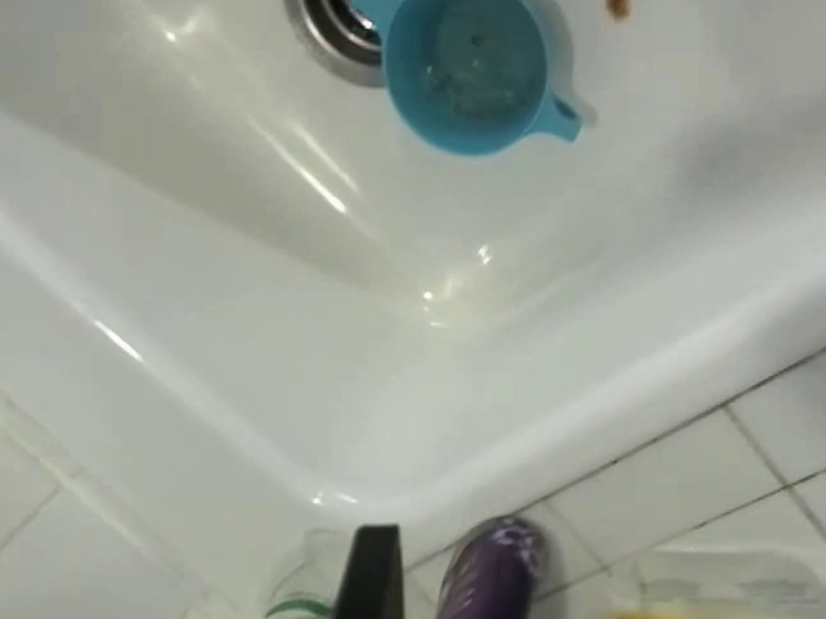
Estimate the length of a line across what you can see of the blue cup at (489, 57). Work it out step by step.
True size ≈ 9.2 cm
Edge pixels: (387, 91), (549, 38)
Size in pixels = sqrt((549 - 387)^2 + (91 - 38)^2) = 170 px
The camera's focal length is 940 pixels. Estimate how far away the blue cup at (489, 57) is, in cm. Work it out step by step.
Distance from the camera = focal length * true size / size in pixels = 940 * 9.2 / 170 = 50.9 cm
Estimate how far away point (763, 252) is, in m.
0.429
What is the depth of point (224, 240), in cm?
58.1
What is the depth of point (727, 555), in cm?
48.0
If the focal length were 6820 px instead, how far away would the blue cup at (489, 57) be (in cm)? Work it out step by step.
Distance from the camera = focal length * true size / size in pixels = 6820 * 9.2 / 170 = 369.1 cm
